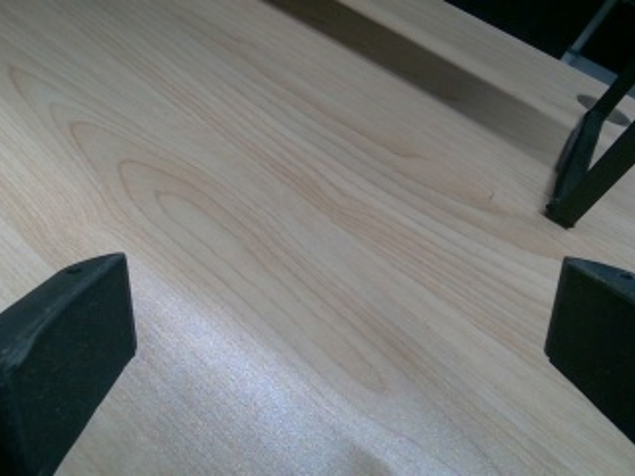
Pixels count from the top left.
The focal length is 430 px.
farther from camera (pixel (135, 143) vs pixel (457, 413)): Pixel (135, 143).
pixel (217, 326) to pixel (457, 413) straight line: 12 cm.
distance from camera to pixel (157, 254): 21 cm.
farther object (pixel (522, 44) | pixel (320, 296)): Pixel (522, 44).
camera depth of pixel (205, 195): 25 cm.
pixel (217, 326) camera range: 19 cm.
